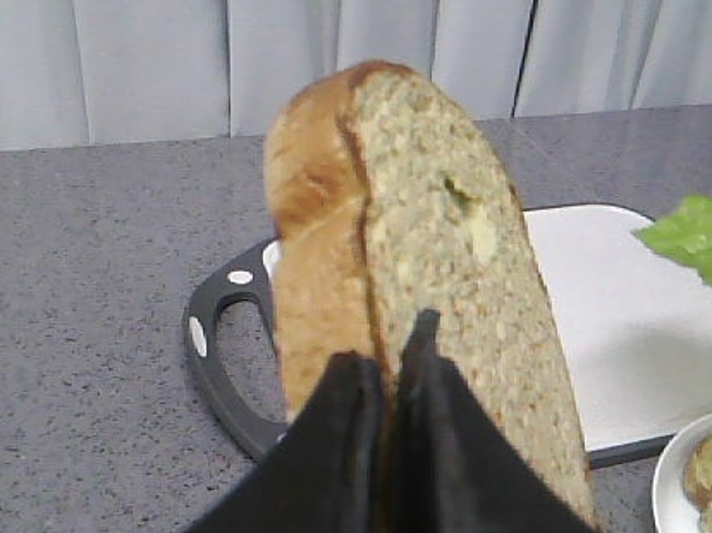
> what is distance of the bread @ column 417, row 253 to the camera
The depth is 143 mm.
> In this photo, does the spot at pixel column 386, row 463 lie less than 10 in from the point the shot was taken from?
yes
